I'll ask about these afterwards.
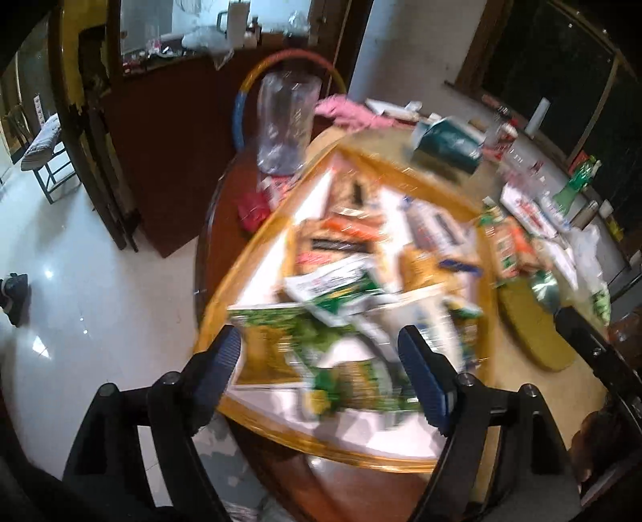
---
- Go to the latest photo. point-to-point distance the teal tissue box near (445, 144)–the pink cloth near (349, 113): 233 millimetres.
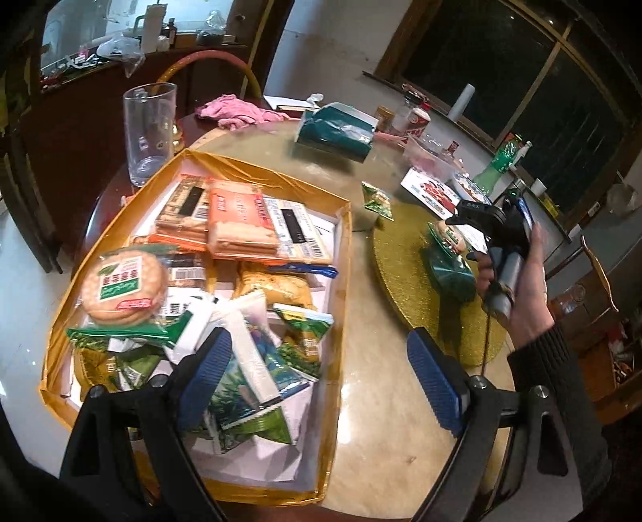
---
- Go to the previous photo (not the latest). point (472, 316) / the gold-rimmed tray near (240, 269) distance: 211 millimetres.
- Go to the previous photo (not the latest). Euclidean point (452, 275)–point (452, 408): 189 millimetres.
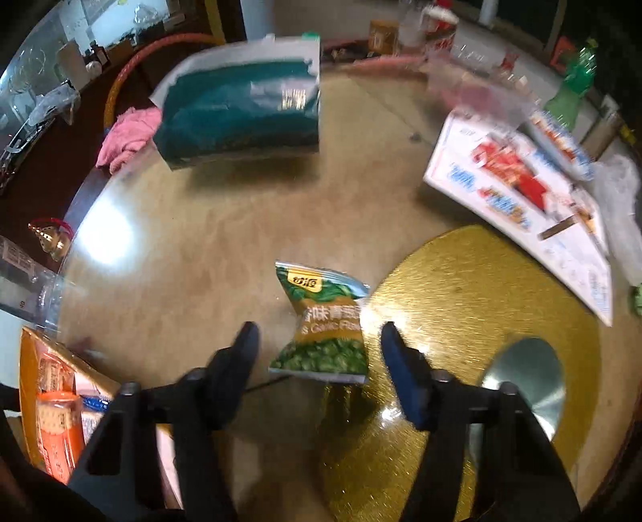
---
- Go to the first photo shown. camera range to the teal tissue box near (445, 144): 400 millimetres.
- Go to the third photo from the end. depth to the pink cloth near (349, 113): 495 millimetres.
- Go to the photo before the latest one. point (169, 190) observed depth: 250 millimetres.
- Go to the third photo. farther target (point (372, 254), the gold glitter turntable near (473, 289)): Point (372, 254).
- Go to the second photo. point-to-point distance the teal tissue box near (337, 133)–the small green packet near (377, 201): 167 millimetres.
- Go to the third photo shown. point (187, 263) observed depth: 195 millimetres.
